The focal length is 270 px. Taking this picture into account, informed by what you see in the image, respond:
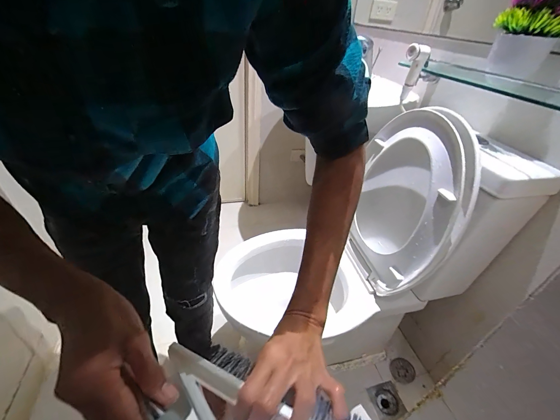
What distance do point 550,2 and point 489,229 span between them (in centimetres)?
38.6

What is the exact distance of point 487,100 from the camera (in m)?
0.642

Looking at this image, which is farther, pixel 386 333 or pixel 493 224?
pixel 386 333

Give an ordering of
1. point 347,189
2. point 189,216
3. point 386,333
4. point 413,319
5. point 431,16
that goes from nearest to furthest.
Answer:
point 347,189
point 189,216
point 386,333
point 413,319
point 431,16

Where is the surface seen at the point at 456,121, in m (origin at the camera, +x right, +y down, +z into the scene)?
(0.334, -0.167, 0.506)

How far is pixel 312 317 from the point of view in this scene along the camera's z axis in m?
0.299

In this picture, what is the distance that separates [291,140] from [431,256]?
3.419 feet

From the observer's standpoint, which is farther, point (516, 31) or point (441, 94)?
point (441, 94)

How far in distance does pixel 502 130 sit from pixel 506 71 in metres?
0.254

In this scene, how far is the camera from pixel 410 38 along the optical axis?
704mm

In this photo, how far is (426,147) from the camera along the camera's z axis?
1.820 feet

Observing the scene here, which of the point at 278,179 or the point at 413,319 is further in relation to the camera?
the point at 278,179

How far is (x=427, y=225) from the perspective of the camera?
555mm

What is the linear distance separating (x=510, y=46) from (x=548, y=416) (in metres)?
0.611

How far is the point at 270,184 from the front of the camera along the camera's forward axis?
62.35 inches

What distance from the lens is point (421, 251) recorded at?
57.3 centimetres

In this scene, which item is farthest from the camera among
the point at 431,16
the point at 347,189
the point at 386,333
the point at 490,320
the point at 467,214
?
the point at 431,16

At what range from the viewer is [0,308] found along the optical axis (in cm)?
68.1

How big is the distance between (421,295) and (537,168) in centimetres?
38.5

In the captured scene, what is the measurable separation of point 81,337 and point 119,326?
0.026 meters

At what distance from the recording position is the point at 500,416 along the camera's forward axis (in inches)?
15.67

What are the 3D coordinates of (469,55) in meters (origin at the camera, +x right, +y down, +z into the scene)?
(0.404, -0.329, 0.569)

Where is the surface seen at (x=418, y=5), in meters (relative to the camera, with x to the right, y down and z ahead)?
(0.611, -0.903, 1.181)
